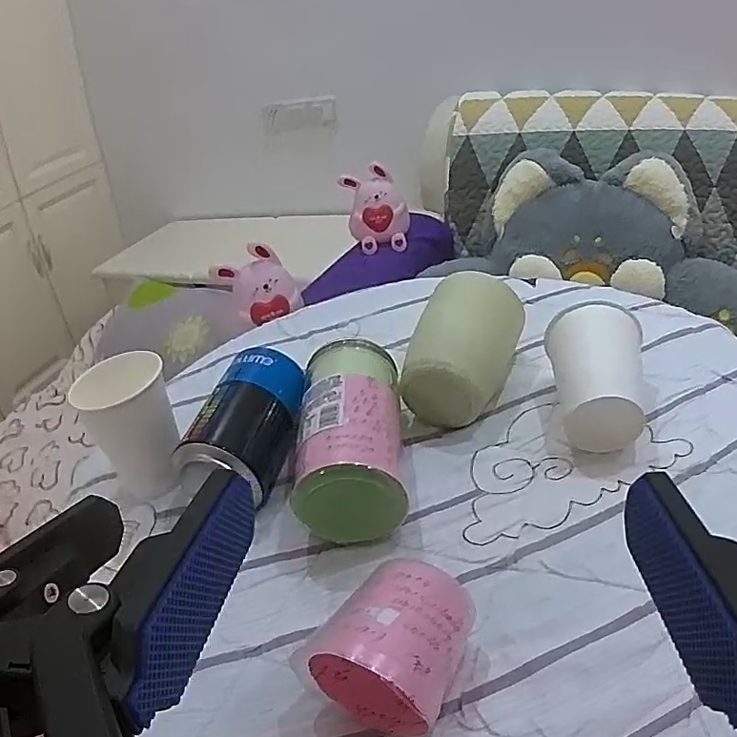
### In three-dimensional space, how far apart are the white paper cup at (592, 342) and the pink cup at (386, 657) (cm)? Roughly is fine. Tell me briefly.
roughly 24cm

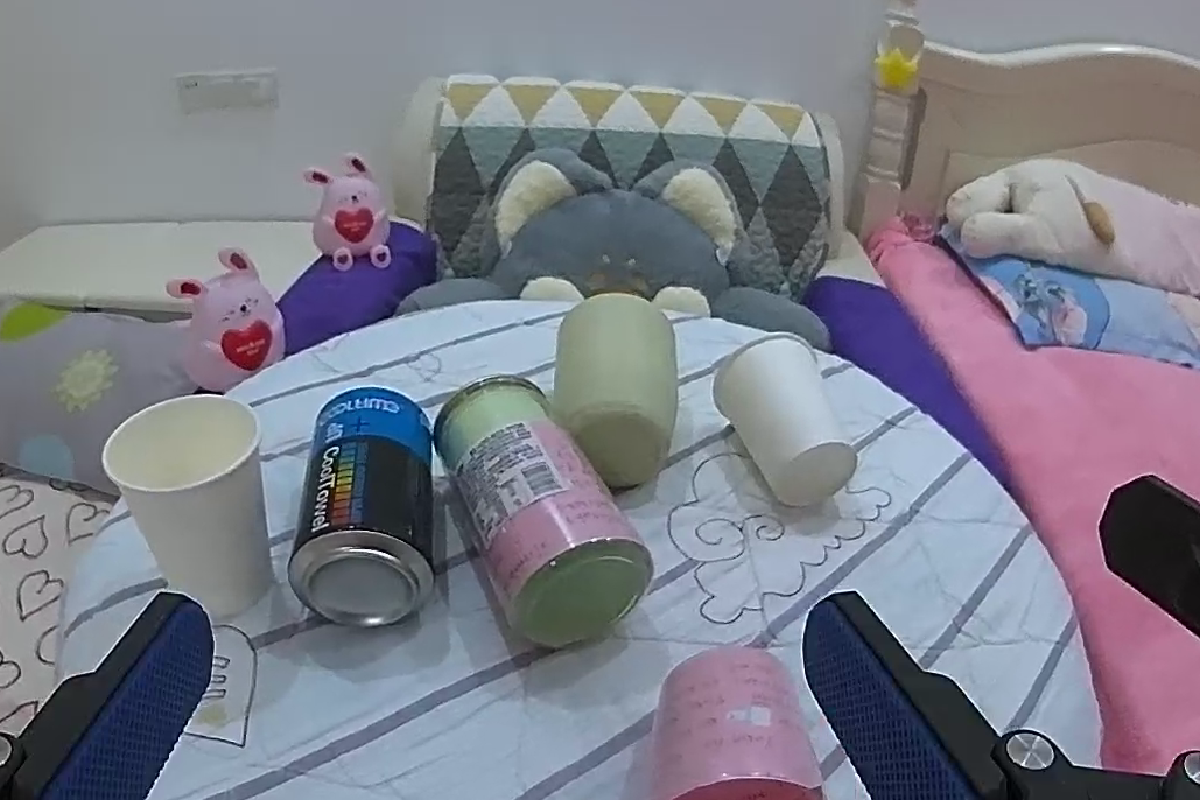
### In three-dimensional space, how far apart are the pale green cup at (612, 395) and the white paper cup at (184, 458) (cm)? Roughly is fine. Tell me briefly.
roughly 22cm

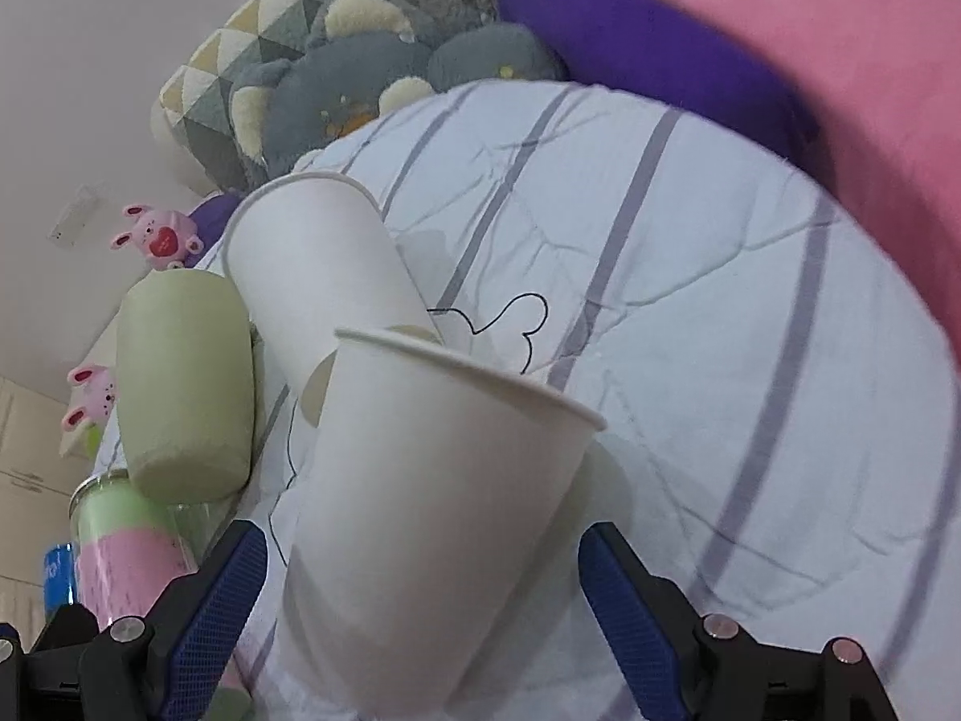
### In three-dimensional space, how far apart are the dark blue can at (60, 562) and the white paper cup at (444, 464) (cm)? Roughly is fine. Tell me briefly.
roughly 27cm

